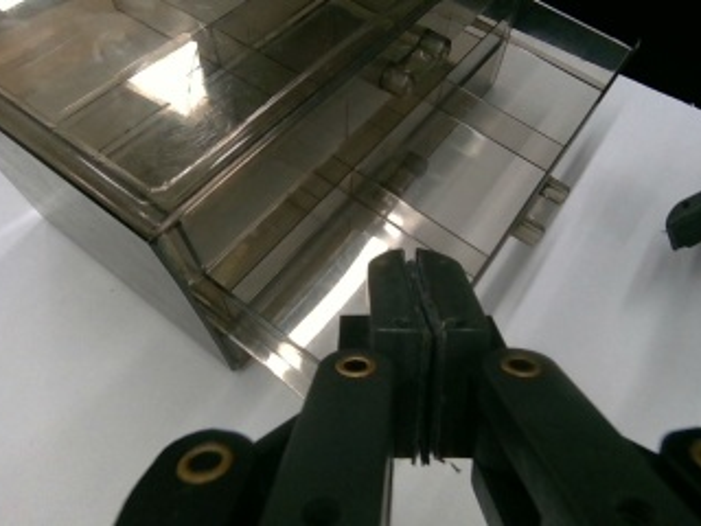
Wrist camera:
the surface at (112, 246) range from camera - 15.9 centimeters.
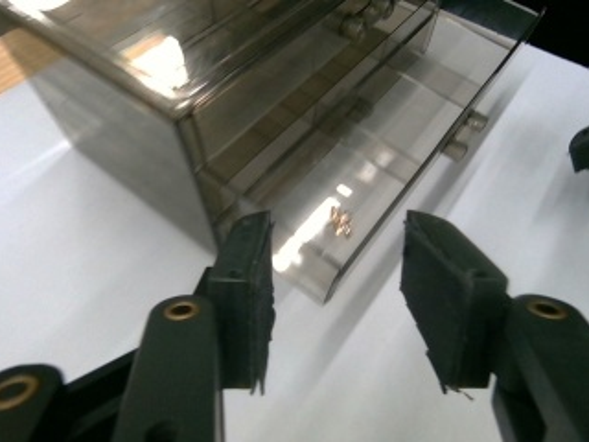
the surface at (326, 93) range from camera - 21.4 centimeters.
